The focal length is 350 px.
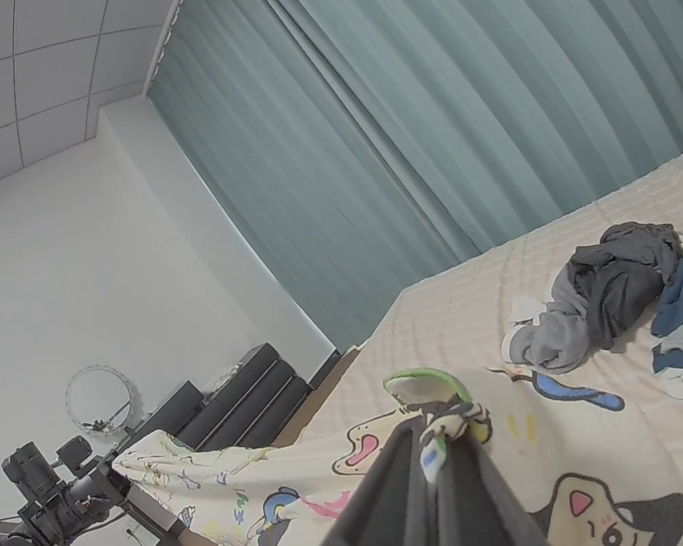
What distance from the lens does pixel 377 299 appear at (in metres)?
2.496

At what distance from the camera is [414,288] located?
1795 mm

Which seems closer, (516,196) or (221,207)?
(516,196)

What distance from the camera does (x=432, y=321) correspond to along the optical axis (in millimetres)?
1288

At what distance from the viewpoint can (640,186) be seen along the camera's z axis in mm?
857

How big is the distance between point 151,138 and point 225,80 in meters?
1.018

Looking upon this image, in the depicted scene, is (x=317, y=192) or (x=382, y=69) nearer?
(x=382, y=69)

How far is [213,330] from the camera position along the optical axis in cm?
286.6

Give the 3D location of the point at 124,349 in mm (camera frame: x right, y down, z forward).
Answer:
(-1645, 582, 2489)

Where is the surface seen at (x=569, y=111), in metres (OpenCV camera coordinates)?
(0.936, -0.680, 1.156)

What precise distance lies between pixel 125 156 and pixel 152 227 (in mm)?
624

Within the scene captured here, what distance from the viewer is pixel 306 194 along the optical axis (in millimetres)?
2321

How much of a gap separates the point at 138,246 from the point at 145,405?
3.976 ft

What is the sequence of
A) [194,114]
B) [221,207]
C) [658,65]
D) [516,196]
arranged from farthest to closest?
[221,207]
[194,114]
[516,196]
[658,65]

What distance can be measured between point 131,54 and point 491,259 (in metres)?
2.935

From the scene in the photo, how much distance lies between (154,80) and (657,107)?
3.573m

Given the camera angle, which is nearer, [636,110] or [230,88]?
[636,110]

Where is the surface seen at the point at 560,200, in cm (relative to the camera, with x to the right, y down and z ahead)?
(100.9, -33.0, 138.5)

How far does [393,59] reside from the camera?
4.862 feet

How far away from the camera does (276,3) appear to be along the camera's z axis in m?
1.658

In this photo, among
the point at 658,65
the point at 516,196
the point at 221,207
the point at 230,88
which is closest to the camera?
the point at 658,65

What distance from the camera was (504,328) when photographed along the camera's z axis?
89.9 cm

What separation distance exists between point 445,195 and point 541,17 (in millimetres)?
977
